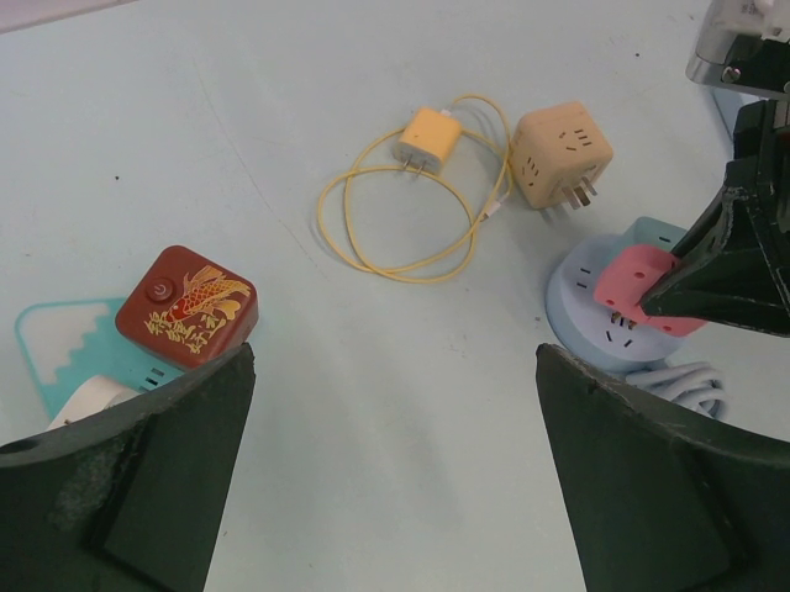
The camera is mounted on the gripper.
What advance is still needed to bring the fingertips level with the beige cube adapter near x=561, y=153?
9.0 inches
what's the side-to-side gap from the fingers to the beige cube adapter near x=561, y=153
Right 4.8 inches
